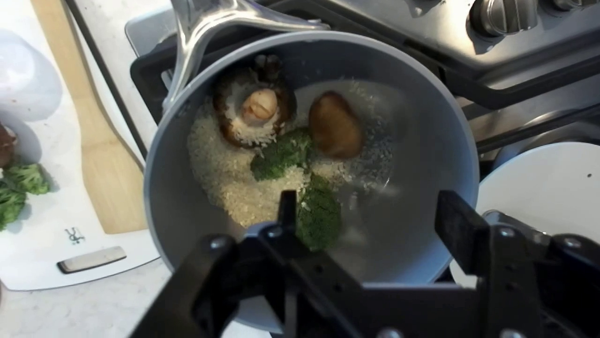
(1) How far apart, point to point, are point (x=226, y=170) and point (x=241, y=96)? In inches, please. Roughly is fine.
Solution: My estimate is 3 in.
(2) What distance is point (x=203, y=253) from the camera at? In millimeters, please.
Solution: I'd estimate 107 mm.
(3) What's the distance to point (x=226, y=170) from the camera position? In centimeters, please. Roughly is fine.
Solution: Roughly 29 cm.
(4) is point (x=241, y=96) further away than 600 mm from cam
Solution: no
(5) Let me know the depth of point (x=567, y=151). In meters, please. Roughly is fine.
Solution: Somewhere near 0.33 m.
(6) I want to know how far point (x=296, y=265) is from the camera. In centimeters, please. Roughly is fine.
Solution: 10 cm, roughly.
